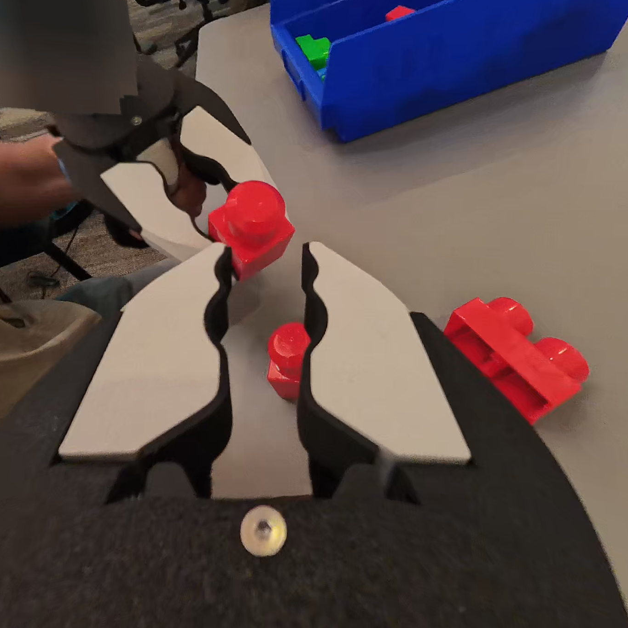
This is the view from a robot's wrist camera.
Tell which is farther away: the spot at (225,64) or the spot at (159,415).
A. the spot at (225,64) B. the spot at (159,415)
A. the spot at (225,64)
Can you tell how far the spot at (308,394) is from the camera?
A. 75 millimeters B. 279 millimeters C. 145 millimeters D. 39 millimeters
A. 75 millimeters
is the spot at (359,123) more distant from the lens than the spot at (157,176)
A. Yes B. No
A. Yes
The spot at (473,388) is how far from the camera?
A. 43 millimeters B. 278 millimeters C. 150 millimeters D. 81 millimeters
D. 81 millimeters
